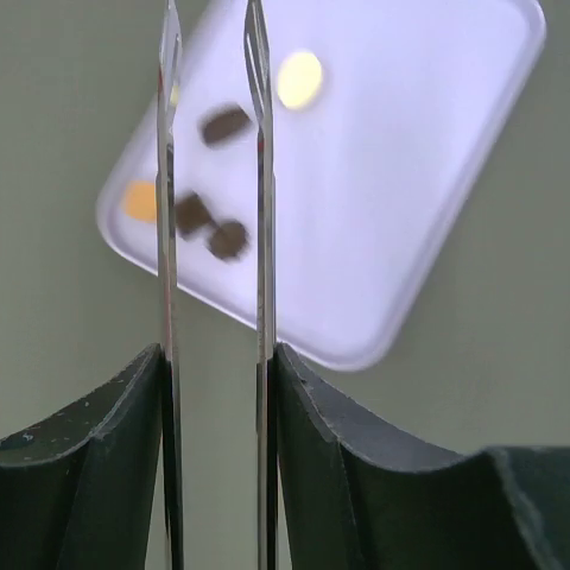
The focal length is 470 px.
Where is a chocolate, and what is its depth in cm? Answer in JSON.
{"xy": [232, 119], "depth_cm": 33.2}
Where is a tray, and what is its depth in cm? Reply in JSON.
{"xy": [379, 163], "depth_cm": 33.4}
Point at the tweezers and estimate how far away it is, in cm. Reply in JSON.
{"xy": [171, 50], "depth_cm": 34.7}
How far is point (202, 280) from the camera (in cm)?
33.0
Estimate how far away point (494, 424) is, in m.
0.317
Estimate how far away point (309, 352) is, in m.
0.322
